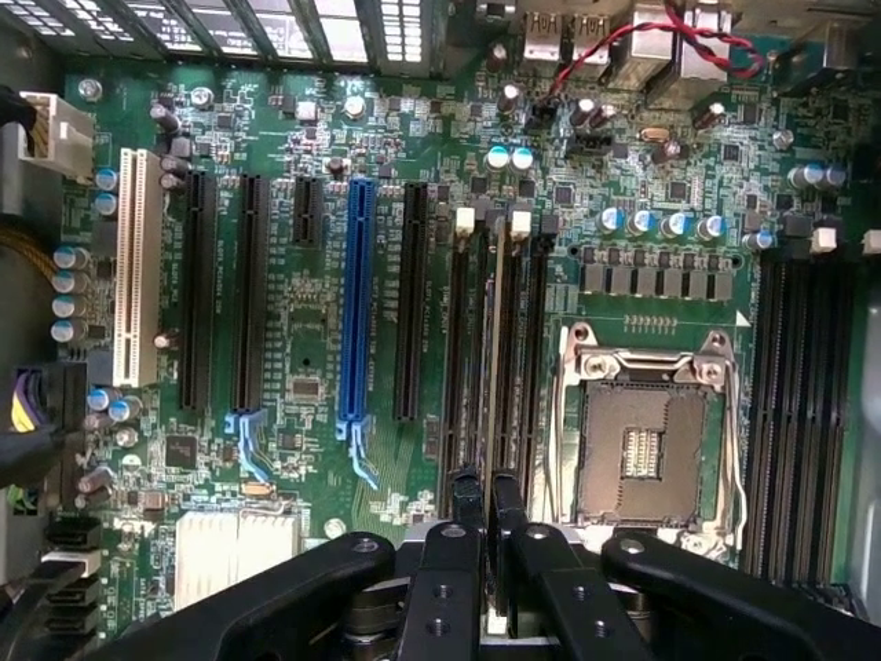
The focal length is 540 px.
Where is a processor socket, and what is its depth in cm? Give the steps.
Location: (642, 449)
Endpoints: (550, 433), (739, 445)
Apparent span = √((739 − 550)² + (445 − 433)²) = 189 px
Real span ≈ 7.5 cm
Distance from the camera = focal length × real span ÷ apparent span = 540 × 7.5 ÷ 189 = 21.4 cm
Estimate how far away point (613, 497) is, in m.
0.215
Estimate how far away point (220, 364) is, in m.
0.209
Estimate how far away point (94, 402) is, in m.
0.200
